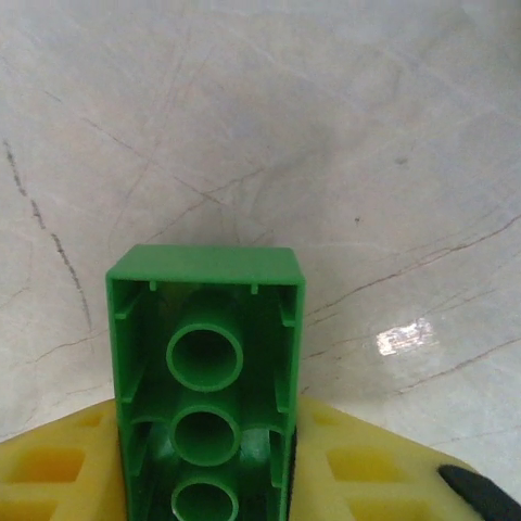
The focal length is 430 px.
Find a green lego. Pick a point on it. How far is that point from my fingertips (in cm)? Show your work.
Where the fingertips would meet: pixel (204, 422), depth ≈ 9.3 cm
Green lego: pixel (206, 319), depth ≈ 7.2 cm
Ahead = object depth − fingertip depth = 7.2 − 9.3 = -2.1 cm
Right of the fingertips ≈ 0.0 cm
Down from the fingertips ≈ -2.5 cm
Total distance = √(ahead² + right² + down²) = √((-2.1)² + 0.0² + (-2.5)²) = 3.3 cm
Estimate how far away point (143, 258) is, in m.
0.077
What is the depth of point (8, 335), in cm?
10.7
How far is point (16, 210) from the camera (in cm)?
9.7
